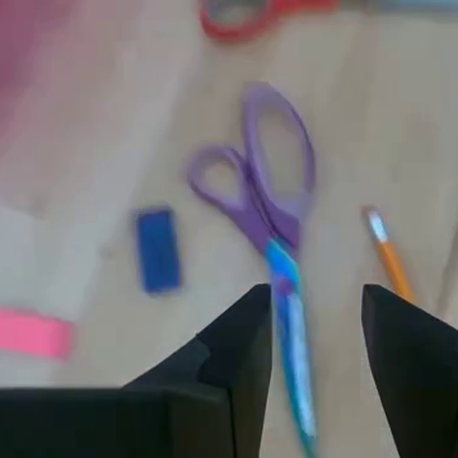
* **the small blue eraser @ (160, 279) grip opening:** 0.8 inches.
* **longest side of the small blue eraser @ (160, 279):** 1.9 inches.
